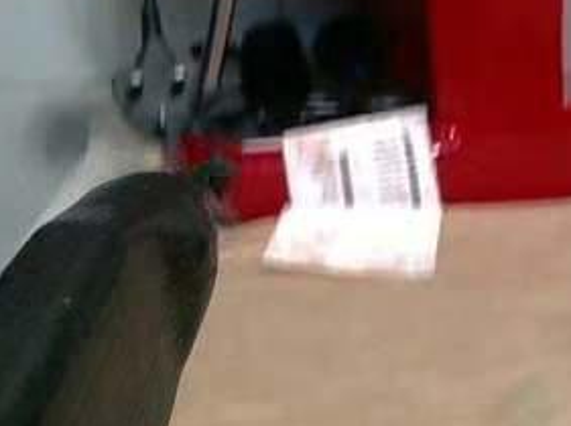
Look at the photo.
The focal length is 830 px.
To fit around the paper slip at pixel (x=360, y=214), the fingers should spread 7.2 centimetres.
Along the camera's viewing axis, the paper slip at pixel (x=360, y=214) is 38.9 centimetres out.
